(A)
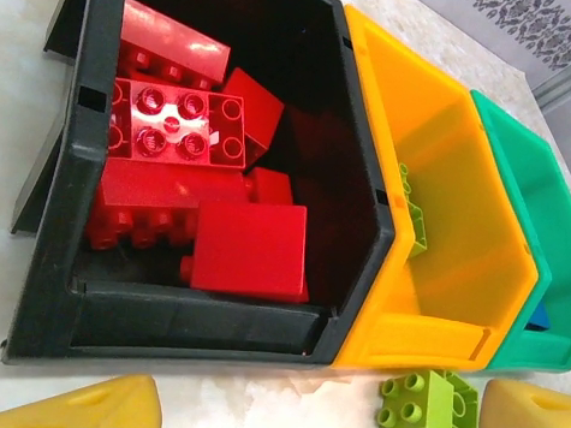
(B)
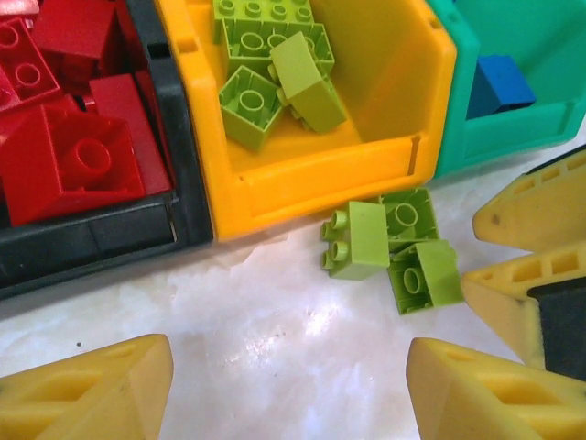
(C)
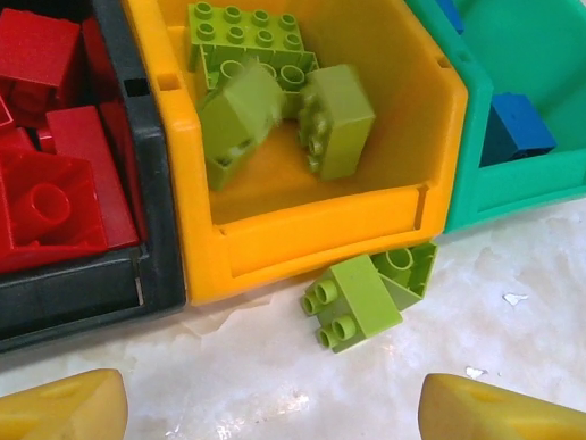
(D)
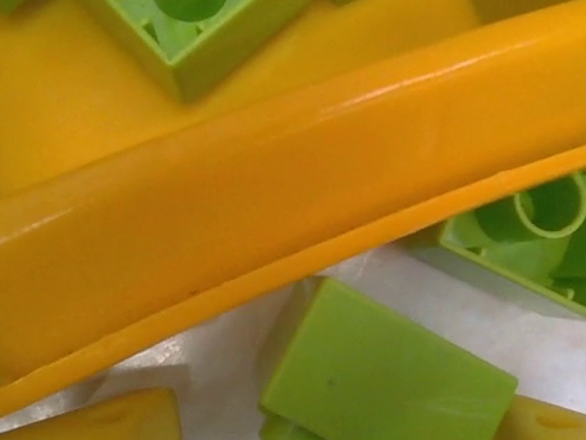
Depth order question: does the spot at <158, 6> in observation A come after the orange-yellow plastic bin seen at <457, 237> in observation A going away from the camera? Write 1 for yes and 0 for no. 0
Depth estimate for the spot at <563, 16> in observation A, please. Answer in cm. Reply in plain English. I'd estimate 66.1 centimeters.
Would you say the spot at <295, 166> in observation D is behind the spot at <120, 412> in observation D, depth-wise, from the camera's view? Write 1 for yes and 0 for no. 0
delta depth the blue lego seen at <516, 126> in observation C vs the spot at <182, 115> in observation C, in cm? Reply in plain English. It's 12.5 centimeters deeper.
